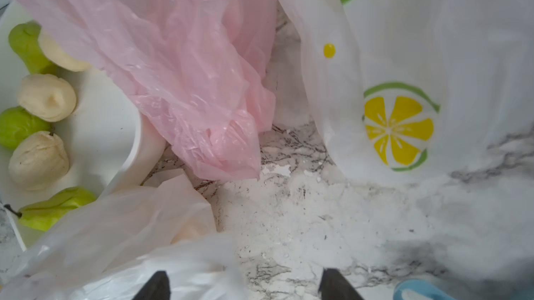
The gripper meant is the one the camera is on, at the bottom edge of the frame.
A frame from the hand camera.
**Question:** which way to nudge the arm for the green pear at <42, 214>, left or right
**Answer:** Left

**Question:** Tell me the along-axis distance from the gripper's tips to the green pear at <42, 214>.
**Answer:** 0.169 m

